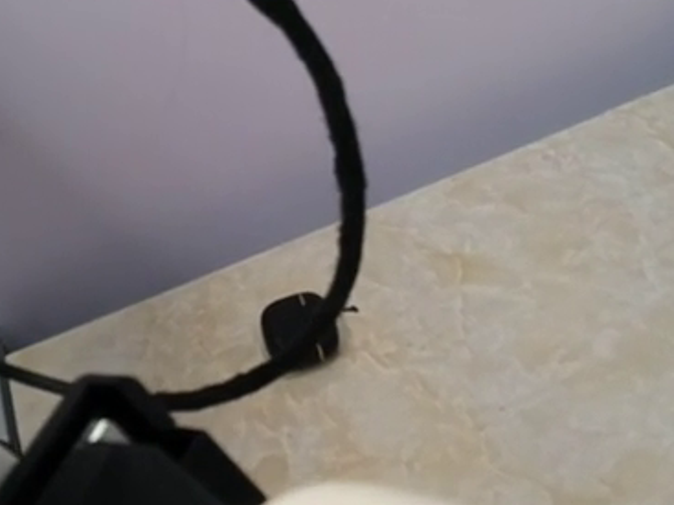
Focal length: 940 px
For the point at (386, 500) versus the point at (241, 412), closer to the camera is the point at (386, 500).
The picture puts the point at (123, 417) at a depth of 18.3cm.
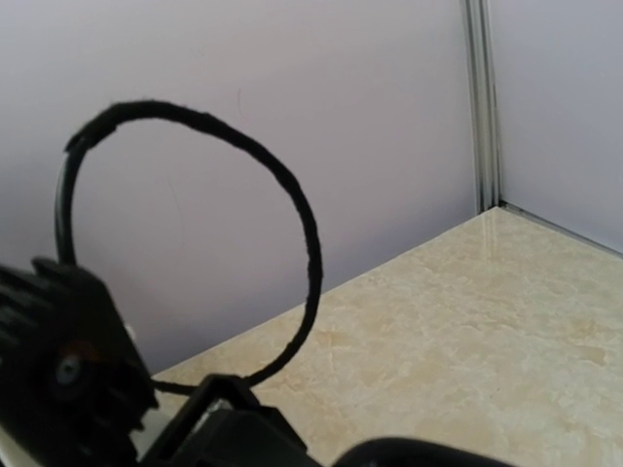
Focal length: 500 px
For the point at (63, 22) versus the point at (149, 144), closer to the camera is the point at (63, 22).
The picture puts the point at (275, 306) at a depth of 75.2cm.
